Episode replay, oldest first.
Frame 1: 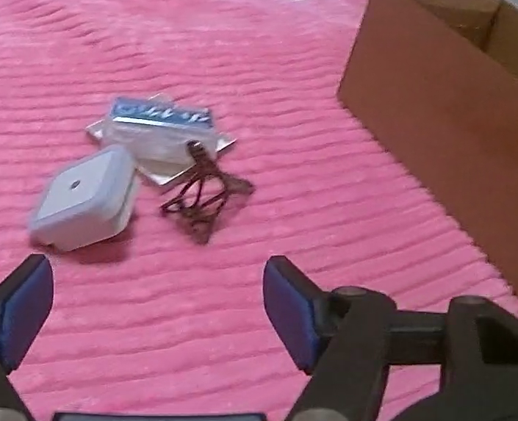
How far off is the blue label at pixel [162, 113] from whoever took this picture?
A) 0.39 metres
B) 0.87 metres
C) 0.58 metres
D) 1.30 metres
A)
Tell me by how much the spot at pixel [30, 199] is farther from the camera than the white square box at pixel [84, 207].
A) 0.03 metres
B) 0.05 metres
B)
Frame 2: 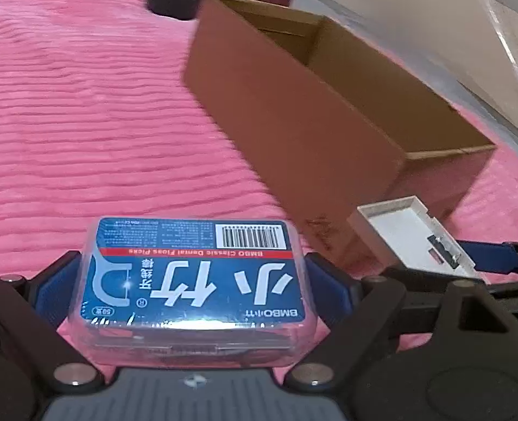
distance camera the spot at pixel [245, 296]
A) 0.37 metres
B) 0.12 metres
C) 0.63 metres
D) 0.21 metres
B)
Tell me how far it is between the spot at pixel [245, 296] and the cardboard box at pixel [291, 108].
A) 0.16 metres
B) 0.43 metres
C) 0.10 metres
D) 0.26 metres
D)
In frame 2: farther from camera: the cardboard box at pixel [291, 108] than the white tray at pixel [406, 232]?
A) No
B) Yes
B)
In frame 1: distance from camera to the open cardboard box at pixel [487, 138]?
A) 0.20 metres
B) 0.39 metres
B)
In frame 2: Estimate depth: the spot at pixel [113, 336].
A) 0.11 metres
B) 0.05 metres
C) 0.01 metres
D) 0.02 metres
A)
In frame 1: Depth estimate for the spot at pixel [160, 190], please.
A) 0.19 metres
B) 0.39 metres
B)
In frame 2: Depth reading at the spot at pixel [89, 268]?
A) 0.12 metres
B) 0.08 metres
A)
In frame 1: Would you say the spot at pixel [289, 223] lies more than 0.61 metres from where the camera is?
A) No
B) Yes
A)
